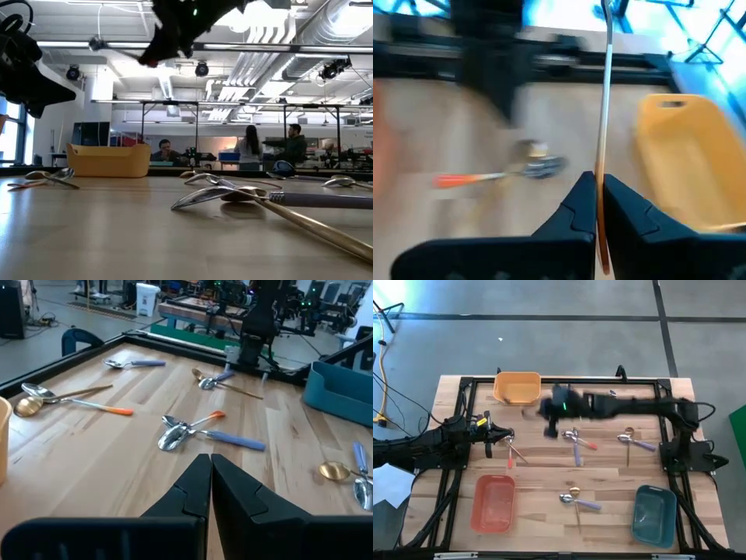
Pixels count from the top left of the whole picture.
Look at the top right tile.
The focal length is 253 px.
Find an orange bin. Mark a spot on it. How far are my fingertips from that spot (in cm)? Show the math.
Where the fingertips would meet: pixel (603, 183), depth ≈ 10.9 cm
Orange bin: pixel (699, 163), depth ≈ 40.8 cm
Ahead = object depth - fingertip depth = 40.8 - 10.9 = 29.9 cm
Right of the fingertips ≈ 18.5 cm
Down from the fingertips ≈ 1.9 cm
Straight-line distance = √(ahead² + right² + down²) = √(29.9² + 18.5² + 1.9²) = 35.2 cm
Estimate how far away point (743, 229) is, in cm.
34.6
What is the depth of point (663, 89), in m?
0.509
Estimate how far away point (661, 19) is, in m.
2.450
